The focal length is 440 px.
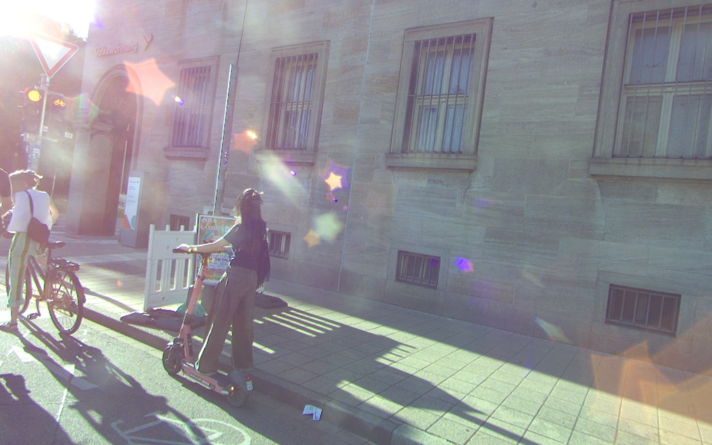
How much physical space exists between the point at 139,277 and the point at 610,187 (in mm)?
8091

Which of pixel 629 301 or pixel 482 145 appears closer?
pixel 629 301

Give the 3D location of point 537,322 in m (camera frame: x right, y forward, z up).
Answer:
(2.67, 6.33, -1.42)

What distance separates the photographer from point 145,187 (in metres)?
11.6

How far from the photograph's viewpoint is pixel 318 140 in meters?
8.92

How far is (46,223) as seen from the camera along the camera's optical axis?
5047mm

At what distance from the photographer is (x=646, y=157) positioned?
19.0 feet

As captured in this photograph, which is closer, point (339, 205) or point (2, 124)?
point (339, 205)

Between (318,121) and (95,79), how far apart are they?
30.3 ft

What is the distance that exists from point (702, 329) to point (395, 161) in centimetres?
499

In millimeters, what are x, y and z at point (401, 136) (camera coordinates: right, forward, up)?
(814, 7827, 1469)

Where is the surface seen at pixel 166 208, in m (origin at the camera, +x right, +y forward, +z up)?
(-4.88, 11.65, 0.36)

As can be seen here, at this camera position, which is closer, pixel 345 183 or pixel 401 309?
pixel 401 309

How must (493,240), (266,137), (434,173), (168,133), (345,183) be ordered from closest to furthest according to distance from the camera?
(493,240), (434,173), (345,183), (266,137), (168,133)

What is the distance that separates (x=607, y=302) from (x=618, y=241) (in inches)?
32.1

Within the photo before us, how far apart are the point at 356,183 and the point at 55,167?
39.5 meters

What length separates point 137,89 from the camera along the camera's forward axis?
12.7 meters

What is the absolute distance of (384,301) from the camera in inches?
307

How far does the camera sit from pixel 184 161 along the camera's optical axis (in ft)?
37.2

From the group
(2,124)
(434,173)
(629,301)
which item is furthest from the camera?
(2,124)

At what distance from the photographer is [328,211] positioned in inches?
341

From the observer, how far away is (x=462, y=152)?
24.0 feet

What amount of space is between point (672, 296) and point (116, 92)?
599 inches
